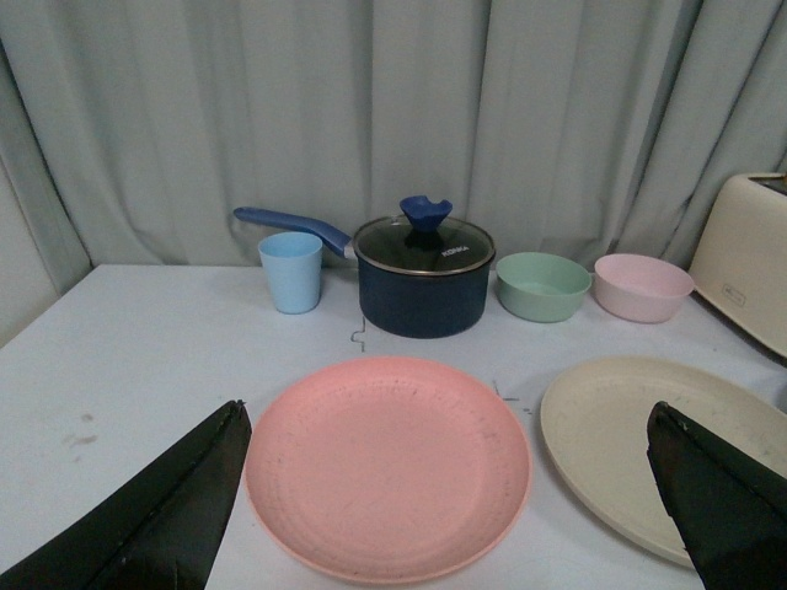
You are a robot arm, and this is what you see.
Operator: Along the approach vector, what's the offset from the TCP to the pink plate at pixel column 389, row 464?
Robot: approx. 21.2 cm
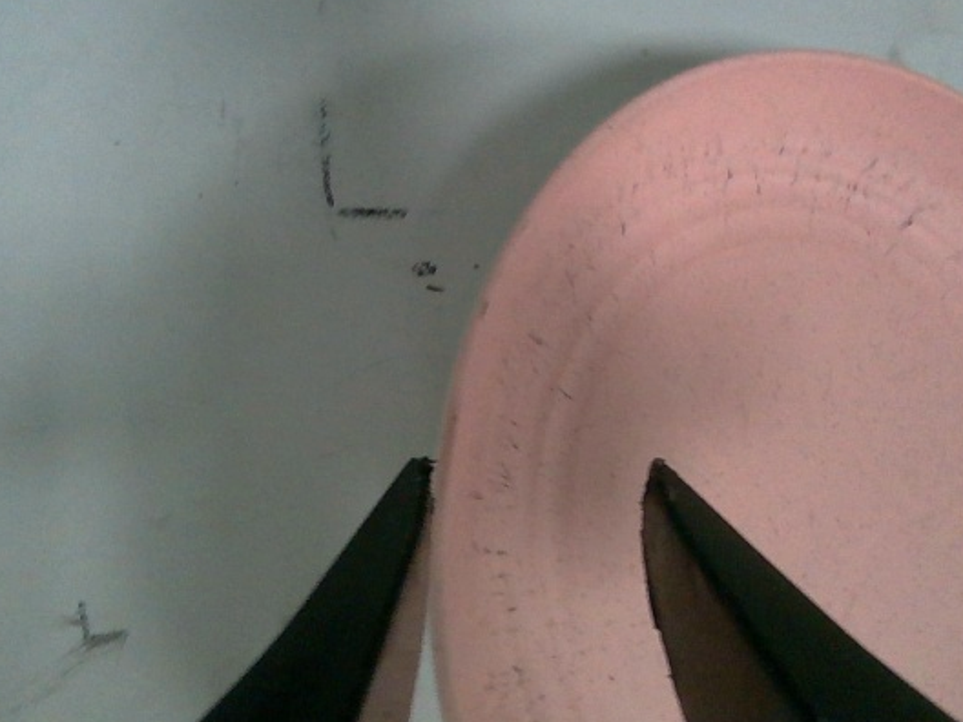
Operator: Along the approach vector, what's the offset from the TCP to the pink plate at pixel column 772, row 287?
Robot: approx. 9.0 cm
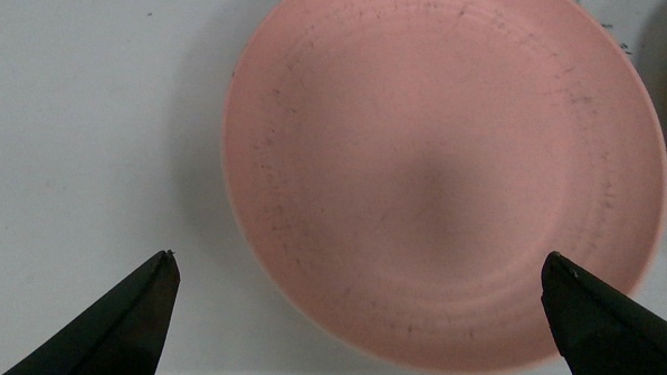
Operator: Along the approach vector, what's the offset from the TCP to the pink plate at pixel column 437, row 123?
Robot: approx. 15.1 cm
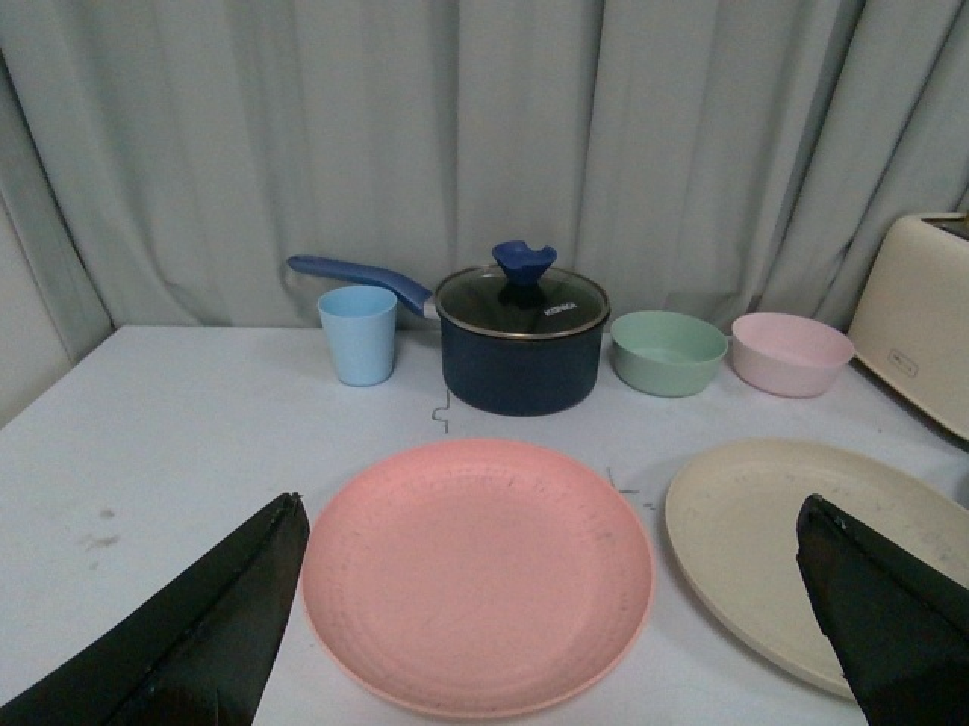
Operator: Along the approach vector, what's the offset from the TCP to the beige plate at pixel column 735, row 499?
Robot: approx. 27.6 cm
